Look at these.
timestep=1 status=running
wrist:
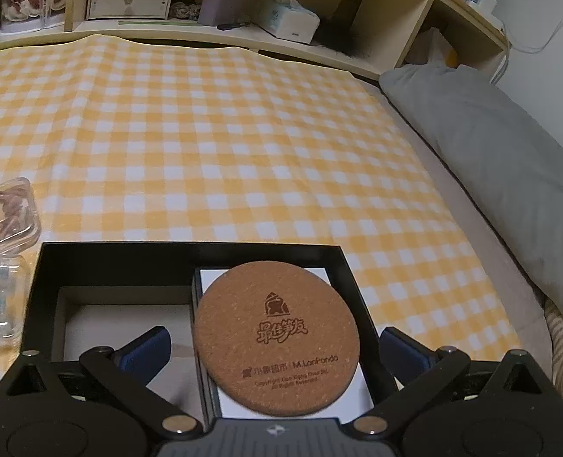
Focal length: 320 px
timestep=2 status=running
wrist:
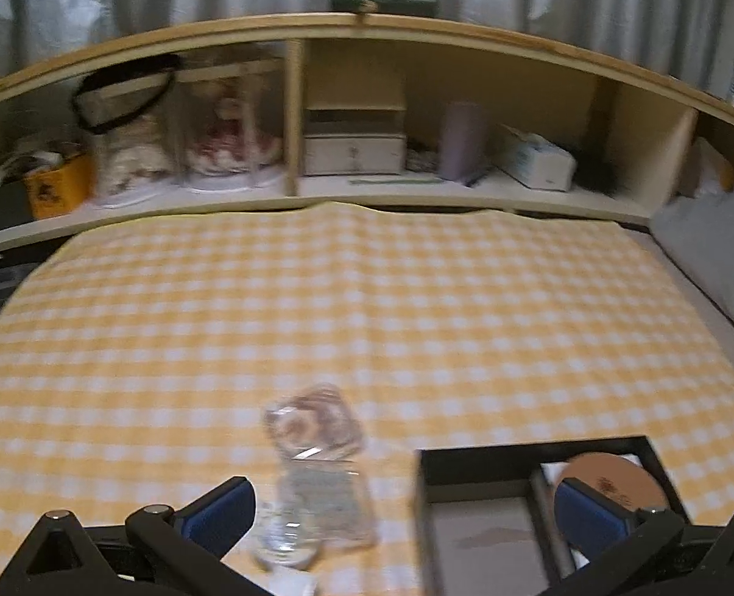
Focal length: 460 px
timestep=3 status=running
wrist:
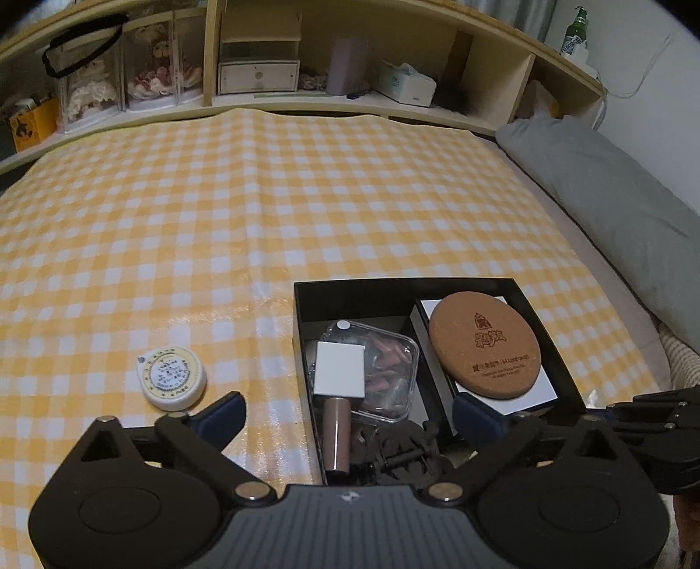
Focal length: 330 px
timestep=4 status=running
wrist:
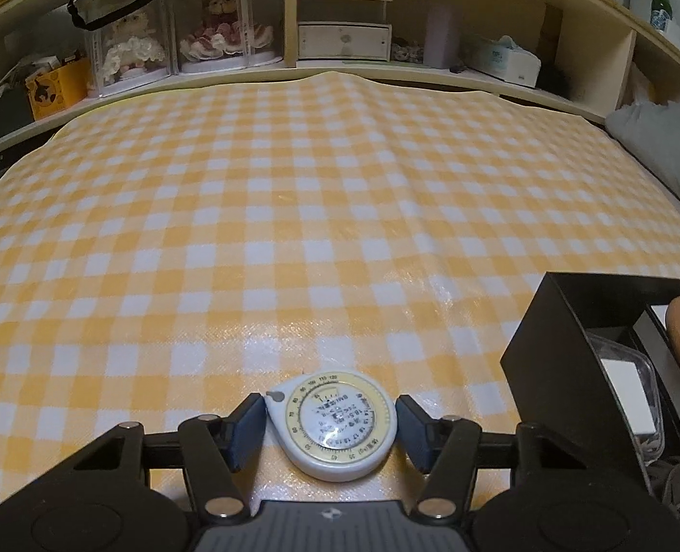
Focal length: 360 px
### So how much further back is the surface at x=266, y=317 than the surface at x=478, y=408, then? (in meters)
0.029 m

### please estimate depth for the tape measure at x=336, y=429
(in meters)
0.141 m

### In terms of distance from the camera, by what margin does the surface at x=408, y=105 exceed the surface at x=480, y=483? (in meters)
0.317 m

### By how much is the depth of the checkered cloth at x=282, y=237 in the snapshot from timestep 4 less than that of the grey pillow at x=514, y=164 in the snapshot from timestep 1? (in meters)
0.204 m

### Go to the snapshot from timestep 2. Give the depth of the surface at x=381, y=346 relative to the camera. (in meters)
0.476 m

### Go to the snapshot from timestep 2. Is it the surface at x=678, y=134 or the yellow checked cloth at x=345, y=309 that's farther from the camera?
the surface at x=678, y=134

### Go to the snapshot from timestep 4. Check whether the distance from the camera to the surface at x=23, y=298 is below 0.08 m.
no

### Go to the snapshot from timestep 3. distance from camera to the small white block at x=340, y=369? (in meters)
0.203 m

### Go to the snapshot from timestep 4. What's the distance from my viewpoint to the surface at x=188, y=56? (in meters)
0.512 m

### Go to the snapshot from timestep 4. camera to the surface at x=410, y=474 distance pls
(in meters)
0.141 m

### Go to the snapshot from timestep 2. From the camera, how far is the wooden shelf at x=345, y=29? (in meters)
0.556 m

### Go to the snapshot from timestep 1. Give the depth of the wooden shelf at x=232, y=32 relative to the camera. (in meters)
0.559 m

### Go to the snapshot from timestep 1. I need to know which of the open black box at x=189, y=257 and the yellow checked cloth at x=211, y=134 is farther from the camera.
the yellow checked cloth

